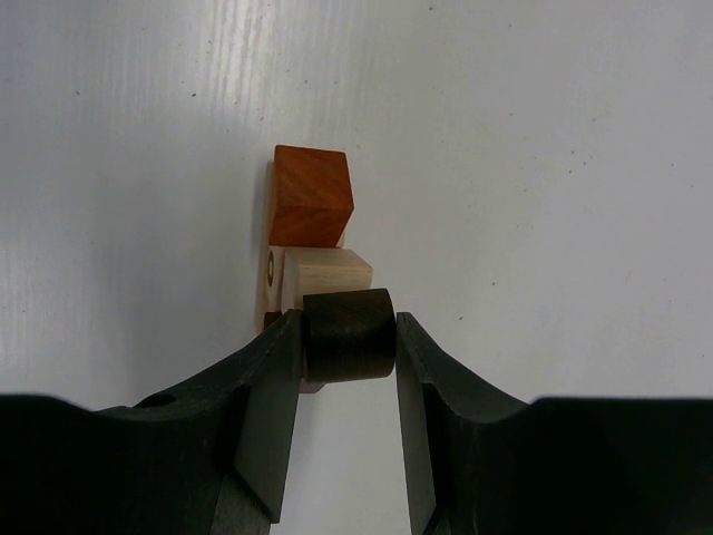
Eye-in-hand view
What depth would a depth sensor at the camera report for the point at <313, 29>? 205 mm
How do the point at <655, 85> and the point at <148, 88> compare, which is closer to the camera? the point at <148, 88>
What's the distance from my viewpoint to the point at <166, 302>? 218 mm
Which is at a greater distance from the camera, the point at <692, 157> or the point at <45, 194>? the point at <692, 157>
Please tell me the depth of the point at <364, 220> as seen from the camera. 240 mm
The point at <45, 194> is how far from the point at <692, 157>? 391 mm
